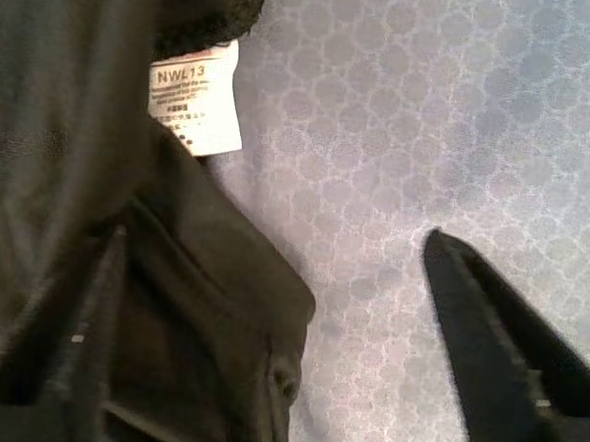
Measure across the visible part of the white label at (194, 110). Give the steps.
True span ≈ 2.5 cm
Opposite edges: (193, 52), (196, 156)
Span in pixels = √((196 − 193)² + (156 − 52)²) = 104 px
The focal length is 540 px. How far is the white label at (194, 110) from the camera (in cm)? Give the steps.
Depth = focal length × true span ÷ span in pixels = 540 × 2.5 ÷ 104 = 13.0 cm
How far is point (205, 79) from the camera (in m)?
0.135
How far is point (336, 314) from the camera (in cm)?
15.8
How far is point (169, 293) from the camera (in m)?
0.136
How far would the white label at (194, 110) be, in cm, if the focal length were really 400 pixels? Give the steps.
Depth = focal length × true span ÷ span in pixels = 400 × 2.5 ÷ 104 = 9.6 cm
